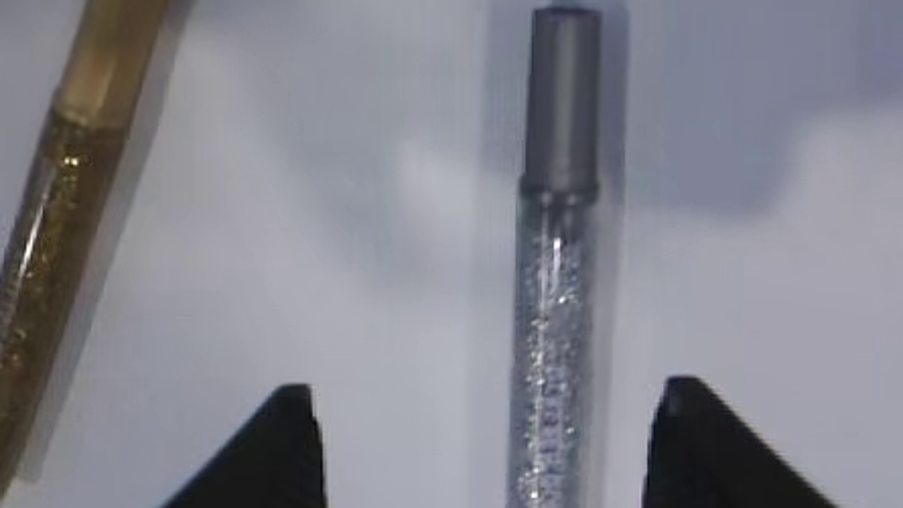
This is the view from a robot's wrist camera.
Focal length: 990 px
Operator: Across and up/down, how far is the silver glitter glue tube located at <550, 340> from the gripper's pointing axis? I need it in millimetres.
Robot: It's 14 mm to the right and 21 mm down.
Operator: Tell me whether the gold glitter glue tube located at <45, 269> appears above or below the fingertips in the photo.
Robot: In the photo, the gold glitter glue tube located at <45, 269> is above the fingertips.
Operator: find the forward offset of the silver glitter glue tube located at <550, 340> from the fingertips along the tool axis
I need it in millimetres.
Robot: 47 mm from the fingertips.
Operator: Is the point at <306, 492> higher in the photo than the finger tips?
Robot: No.
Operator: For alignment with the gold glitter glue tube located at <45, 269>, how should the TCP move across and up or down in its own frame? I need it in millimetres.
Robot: The alignment correction needed for the gold glitter glue tube located at <45, 269> in the gripper frame is 84 mm to the left and 21 mm down.
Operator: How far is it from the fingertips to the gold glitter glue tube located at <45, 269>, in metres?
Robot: 0.115 m in a straight line.
